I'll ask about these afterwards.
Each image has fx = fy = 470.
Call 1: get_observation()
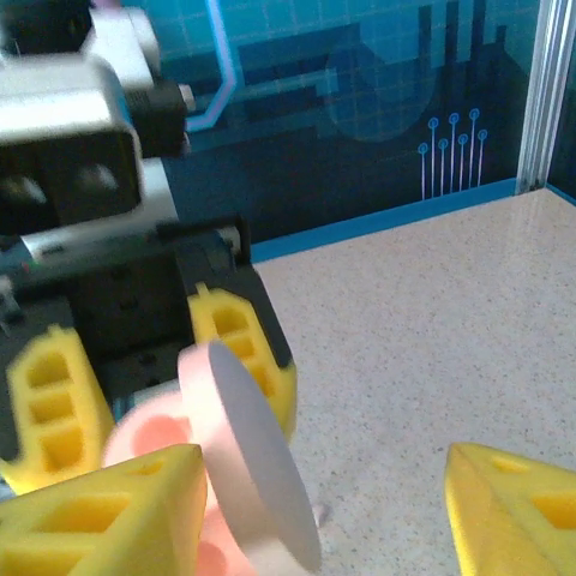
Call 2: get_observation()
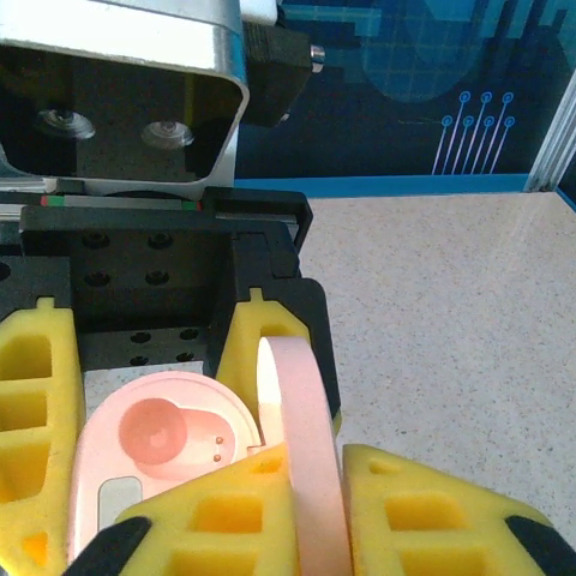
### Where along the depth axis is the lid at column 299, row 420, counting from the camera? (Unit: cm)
Estimated at 7.7 cm.

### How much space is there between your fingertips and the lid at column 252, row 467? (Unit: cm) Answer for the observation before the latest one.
Something like 1.5 cm.

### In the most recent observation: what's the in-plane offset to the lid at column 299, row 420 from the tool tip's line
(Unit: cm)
Translate 0.4 cm to the left and 1.9 cm up.

